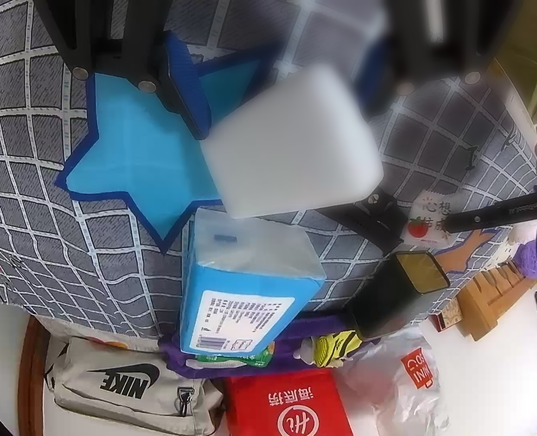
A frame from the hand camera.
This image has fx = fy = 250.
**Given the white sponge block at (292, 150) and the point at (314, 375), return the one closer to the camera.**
the white sponge block at (292, 150)

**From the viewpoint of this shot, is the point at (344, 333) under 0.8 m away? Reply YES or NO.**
YES

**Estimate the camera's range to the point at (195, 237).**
0.151 m

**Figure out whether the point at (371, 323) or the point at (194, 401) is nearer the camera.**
the point at (371, 323)

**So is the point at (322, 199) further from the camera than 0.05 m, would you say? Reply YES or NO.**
YES

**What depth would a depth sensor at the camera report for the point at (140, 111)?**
0.114 m

